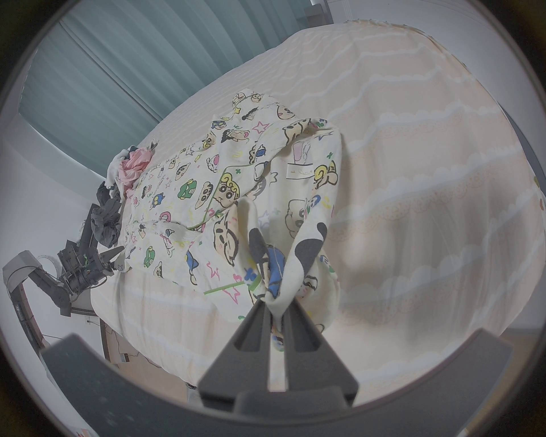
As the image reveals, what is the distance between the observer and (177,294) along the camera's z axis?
18.3 cm

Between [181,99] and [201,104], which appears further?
[181,99]

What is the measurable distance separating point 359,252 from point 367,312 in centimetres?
5.2

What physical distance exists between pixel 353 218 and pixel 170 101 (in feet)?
5.79

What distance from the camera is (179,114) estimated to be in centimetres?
66.9

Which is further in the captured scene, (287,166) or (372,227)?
(287,166)

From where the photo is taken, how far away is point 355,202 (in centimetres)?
12.4

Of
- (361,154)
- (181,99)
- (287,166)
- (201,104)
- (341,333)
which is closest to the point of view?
(341,333)

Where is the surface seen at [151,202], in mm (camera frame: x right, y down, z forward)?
(-325, -45, 325)

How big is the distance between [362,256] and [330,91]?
262 millimetres

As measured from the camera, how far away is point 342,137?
0.15 meters

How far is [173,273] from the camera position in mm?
193

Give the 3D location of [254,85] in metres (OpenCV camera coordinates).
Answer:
(-0.058, -0.424, 0.367)

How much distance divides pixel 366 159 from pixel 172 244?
293 mm

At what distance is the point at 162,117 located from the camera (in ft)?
3.61

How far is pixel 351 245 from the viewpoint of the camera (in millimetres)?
116

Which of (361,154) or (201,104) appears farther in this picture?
(201,104)

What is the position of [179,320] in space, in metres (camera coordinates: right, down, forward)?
(-0.136, 0.148, 0.166)

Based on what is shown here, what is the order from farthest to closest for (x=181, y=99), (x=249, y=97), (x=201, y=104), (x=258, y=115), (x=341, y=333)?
(x=181, y=99), (x=201, y=104), (x=249, y=97), (x=258, y=115), (x=341, y=333)

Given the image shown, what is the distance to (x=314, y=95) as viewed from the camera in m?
0.21

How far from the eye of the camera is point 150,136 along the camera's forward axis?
859 mm

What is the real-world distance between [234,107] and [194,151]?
14.2cm

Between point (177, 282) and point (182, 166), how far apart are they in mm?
271
